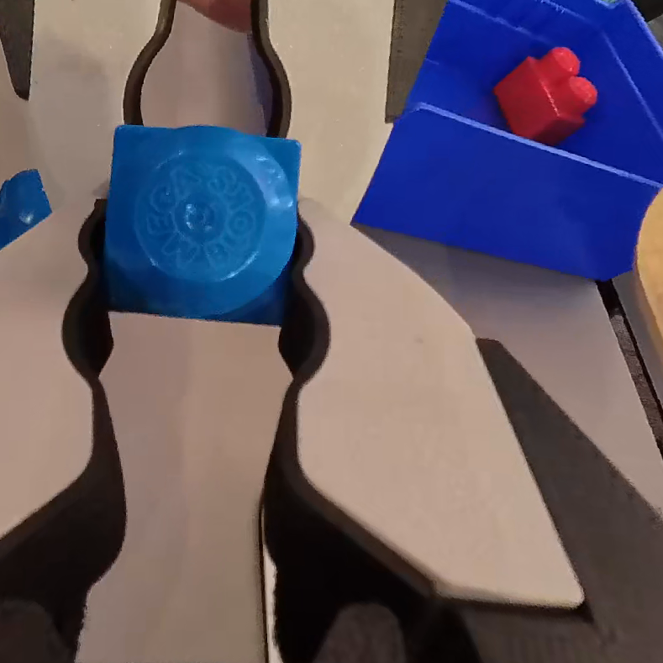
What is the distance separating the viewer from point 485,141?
1.108ft

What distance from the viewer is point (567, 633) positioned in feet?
0.231

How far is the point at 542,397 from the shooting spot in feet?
0.308

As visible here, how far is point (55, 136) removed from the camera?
0.133 m

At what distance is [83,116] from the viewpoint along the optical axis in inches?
5.23
